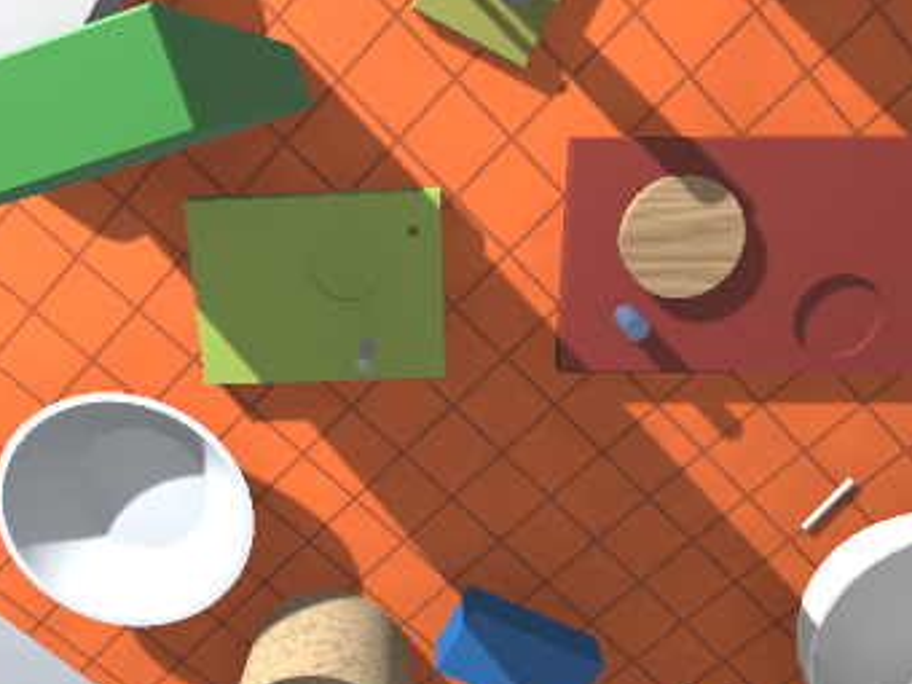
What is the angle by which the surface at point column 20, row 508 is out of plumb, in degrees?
36

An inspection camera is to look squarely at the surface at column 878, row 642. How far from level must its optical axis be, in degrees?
90

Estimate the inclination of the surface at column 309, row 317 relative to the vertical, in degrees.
90

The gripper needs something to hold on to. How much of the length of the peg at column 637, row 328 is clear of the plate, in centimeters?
2

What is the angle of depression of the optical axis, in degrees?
74

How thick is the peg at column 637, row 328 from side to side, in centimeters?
1

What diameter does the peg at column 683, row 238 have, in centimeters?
5

